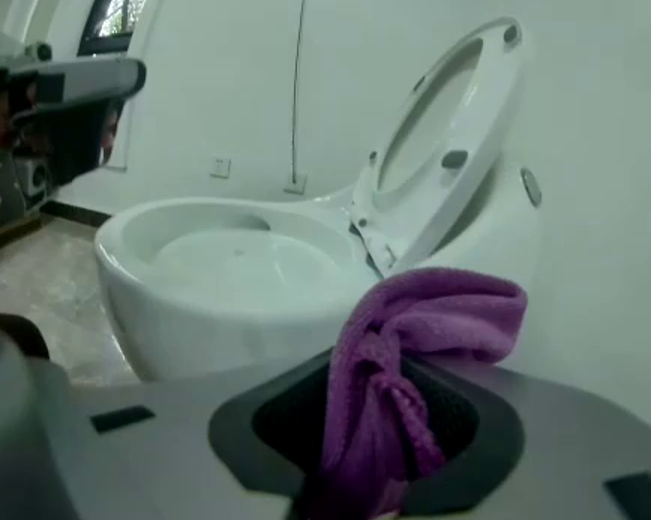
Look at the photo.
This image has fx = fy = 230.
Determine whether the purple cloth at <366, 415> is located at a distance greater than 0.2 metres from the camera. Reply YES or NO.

NO.

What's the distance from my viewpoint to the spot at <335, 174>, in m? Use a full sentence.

In camera coordinates, the spot at <335, 174> has a depth of 0.935 metres.

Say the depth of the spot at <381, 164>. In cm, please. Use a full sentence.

In this image, the depth of the spot at <381, 164> is roughly 41.3 centimetres.

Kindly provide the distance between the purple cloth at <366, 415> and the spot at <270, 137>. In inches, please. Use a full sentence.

A string stretched from the purple cloth at <366, 415> to the spot at <270, 137> would measure 39.4 inches.

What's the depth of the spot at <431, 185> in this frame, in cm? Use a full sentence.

The spot at <431, 185> appears at a camera distance of 20.6 centimetres.

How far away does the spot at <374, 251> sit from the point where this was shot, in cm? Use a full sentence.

The depth of the spot at <374, 251> is 27.9 centimetres.

